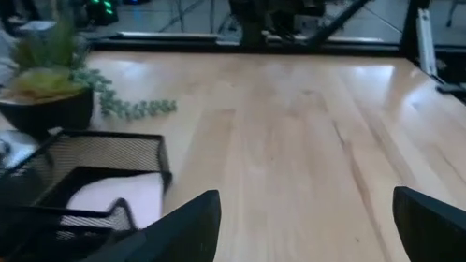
Prompt: How far above or below the gripper's pointing line is the organizer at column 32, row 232 in the wrist camera image? A rough figure will do.
Response: down by 7 centimetres

Prompt: what sideways move puts the gripper in line with the organizer? A rough figure will do.
Response: left by 18 centimetres

Prompt: What is the remaining forward travel for the fingers to reach the organizer? A rough figure will do.
Response: 7 centimetres

